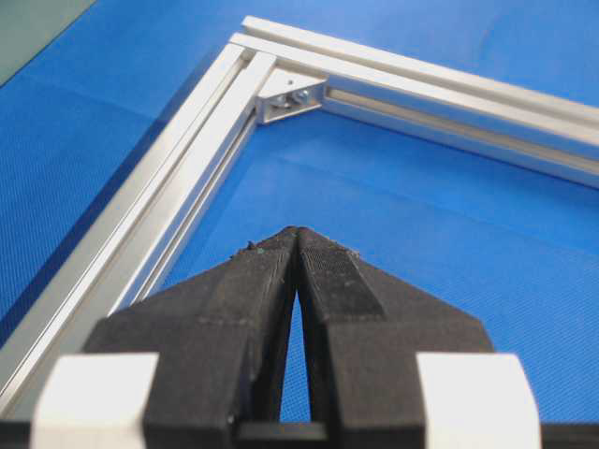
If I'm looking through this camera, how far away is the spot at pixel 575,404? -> roughly 23.4cm
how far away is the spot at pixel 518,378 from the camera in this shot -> roughly 6.5cm
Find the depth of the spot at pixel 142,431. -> roughly 6.0cm
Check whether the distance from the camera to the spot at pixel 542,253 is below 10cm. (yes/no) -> no
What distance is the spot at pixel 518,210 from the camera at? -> roughly 29.8cm
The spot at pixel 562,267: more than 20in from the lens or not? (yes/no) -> no
